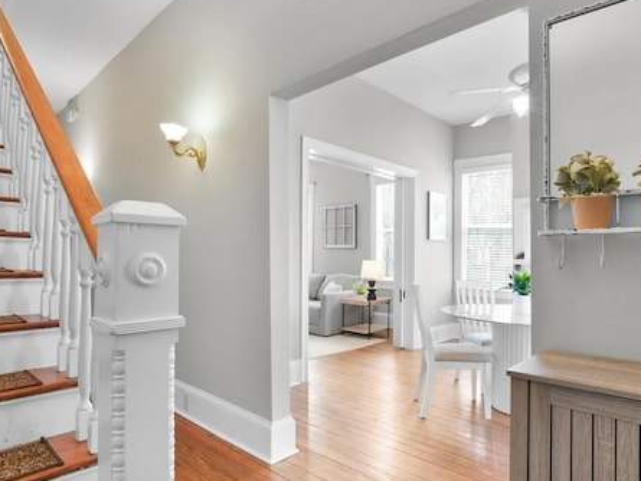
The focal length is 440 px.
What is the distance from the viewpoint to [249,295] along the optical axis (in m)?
2.93

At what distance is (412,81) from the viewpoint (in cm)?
471

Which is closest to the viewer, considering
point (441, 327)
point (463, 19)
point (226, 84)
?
point (463, 19)

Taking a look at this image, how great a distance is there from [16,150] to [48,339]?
1.17 m

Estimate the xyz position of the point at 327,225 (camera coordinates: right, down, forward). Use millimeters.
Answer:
(165, -271, 8001)

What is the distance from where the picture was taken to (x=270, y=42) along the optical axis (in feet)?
9.04

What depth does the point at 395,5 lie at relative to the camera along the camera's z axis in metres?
2.01

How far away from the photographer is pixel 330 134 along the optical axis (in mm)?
4477

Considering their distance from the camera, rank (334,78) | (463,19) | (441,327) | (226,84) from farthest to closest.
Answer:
(441,327), (226,84), (334,78), (463,19)

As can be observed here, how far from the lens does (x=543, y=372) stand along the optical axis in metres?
1.19

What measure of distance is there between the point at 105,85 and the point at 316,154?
8.21ft

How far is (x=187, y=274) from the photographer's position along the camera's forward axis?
3625mm

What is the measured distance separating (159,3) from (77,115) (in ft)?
9.42

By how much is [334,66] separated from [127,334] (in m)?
1.71

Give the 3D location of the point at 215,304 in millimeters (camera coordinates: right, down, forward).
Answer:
(-732, 460, 3277)

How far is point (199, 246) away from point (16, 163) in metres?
1.22

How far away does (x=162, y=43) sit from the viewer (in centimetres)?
392

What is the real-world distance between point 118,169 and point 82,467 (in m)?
3.81

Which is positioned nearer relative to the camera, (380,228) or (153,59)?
(153,59)

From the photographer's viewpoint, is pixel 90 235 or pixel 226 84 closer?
pixel 90 235

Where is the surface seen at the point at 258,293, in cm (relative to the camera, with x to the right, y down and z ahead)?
(-37, 33, 285)

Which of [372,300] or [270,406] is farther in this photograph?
[372,300]

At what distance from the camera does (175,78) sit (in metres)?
3.73
